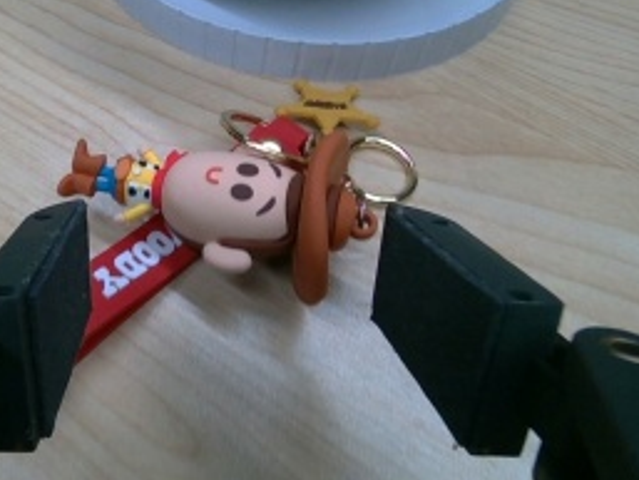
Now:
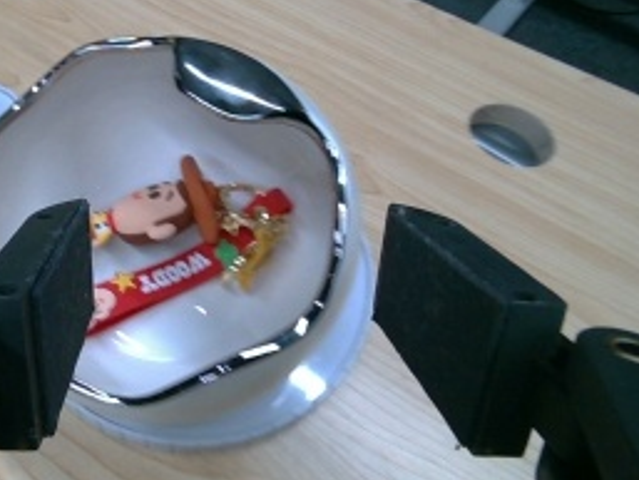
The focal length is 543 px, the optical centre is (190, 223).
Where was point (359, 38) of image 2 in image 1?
out of view
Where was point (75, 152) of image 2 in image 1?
out of view
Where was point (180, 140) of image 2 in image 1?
out of view
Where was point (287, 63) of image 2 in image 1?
out of view
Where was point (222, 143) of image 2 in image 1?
out of view
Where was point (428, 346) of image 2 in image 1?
on the gripper
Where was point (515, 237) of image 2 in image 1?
out of view
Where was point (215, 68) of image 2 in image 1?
out of view
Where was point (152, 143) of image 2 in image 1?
out of view
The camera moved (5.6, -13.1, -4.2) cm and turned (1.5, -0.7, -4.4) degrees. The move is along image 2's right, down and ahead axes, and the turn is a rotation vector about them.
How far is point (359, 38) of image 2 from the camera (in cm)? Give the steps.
Match in image 1: out of view, so can't triangulate
Depth ≈ 36.1 cm
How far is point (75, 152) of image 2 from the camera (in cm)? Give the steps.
Match in image 1: out of view, so can't triangulate
Depth ≈ 22.9 cm
